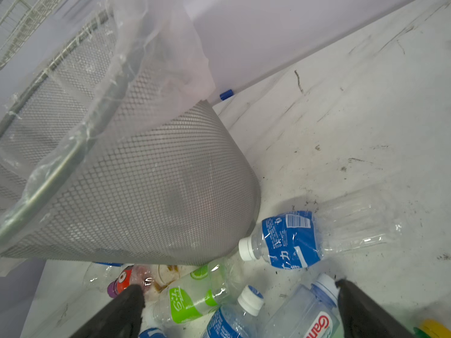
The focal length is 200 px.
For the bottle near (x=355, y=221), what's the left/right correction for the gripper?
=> 165 millimetres right.
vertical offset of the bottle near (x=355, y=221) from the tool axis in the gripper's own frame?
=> 92 millimetres down.
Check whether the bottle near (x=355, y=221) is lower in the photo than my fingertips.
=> No.
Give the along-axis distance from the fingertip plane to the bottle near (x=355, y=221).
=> Roughly 162 millimetres.
